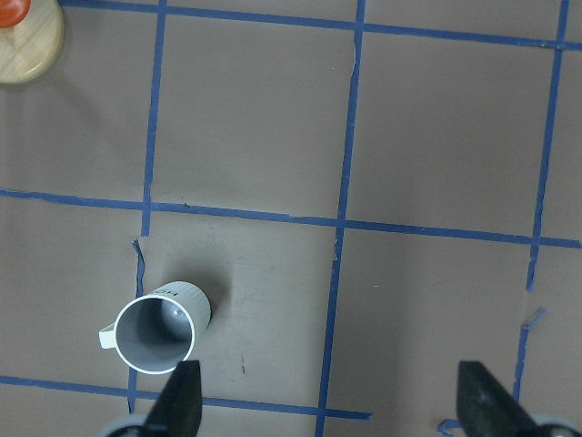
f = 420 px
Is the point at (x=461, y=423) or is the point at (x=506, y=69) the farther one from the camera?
the point at (x=506, y=69)
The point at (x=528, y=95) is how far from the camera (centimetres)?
~51.2 centimetres
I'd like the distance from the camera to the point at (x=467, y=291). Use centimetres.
~52.3 centimetres
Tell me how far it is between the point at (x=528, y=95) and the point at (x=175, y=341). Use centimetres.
~53.0 centimetres
